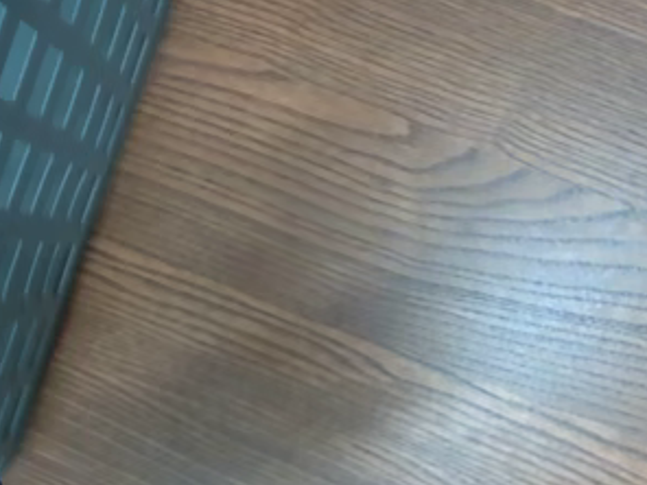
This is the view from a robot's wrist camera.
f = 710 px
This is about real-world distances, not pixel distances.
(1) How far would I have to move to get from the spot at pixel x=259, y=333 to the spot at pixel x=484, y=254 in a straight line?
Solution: Around 133 millimeters
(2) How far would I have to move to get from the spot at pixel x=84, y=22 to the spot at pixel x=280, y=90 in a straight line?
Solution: Around 141 millimeters
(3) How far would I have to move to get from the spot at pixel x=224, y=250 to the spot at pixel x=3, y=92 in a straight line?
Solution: Around 177 millimeters
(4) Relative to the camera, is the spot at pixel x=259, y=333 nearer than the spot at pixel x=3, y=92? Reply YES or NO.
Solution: NO
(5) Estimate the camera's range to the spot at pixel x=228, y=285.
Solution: Around 402 millimeters
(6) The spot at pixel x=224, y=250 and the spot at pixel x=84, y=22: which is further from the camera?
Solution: The spot at pixel x=224, y=250
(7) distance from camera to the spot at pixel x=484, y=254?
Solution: Around 391 millimeters
